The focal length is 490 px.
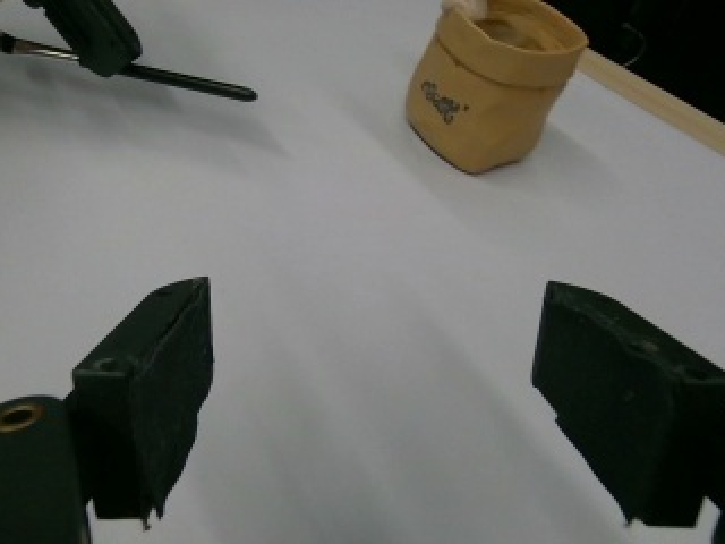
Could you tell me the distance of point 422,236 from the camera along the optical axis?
10.15 inches

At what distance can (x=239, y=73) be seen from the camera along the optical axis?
33.4cm

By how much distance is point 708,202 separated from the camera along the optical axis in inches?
12.53

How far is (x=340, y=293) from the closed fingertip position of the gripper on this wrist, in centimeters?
11.3

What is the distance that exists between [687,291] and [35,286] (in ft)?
1.03

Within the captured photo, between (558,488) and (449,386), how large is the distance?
5.2 centimetres

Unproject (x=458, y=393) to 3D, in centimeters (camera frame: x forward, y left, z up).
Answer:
(20.2, -3.8, -4.9)

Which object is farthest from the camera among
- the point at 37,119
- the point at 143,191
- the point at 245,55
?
the point at 245,55

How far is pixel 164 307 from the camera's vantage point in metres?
0.08

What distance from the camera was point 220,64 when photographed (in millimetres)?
338

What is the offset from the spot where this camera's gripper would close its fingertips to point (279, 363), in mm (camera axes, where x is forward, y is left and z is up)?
(85, 34, -31)

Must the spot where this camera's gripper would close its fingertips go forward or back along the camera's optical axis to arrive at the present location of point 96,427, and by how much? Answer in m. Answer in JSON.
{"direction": "back", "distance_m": 0.048}

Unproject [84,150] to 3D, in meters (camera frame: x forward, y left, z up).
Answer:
(0.261, 0.154, 0.067)

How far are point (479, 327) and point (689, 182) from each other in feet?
0.68

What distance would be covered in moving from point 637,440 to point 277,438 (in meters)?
0.13

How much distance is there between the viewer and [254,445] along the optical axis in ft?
0.57

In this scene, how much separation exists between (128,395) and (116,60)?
24.7cm

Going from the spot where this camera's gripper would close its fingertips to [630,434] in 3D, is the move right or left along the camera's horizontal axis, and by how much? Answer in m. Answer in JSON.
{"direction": "right", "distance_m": 0.040}

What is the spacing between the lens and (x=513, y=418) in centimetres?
19.9

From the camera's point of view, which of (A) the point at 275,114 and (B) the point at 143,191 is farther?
(A) the point at 275,114

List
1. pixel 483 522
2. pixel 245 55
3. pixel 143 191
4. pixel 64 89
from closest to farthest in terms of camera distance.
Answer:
pixel 483 522 → pixel 143 191 → pixel 64 89 → pixel 245 55

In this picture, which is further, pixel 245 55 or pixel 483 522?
pixel 245 55

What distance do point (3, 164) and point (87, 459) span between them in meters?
0.25

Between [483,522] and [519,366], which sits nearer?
[483,522]

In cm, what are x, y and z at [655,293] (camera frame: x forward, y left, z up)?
(25.8, -14.7, -1.1)

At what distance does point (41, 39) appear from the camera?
32.5 centimetres

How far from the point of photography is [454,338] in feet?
0.72
